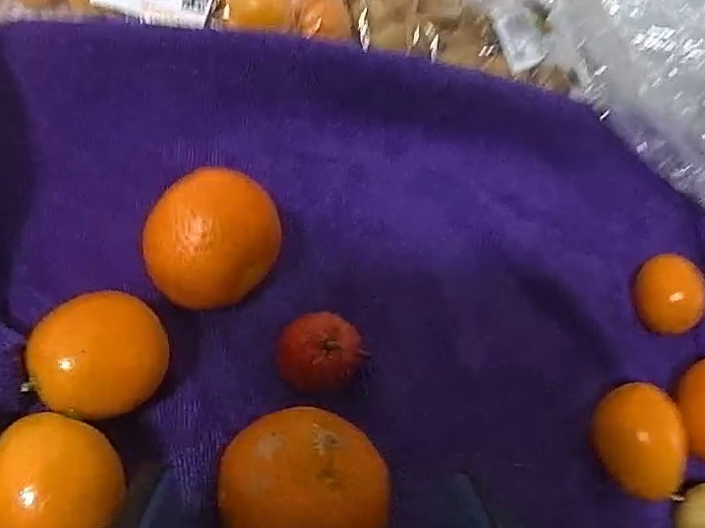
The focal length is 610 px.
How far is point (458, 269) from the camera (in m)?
0.22
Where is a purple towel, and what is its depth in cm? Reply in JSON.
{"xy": [470, 216], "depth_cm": 23.0}
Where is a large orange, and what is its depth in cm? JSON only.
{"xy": [301, 483], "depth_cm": 13.0}
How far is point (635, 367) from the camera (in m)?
0.21
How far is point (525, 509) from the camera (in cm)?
17.6
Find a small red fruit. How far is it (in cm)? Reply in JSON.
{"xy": [317, 349], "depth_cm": 16.4}
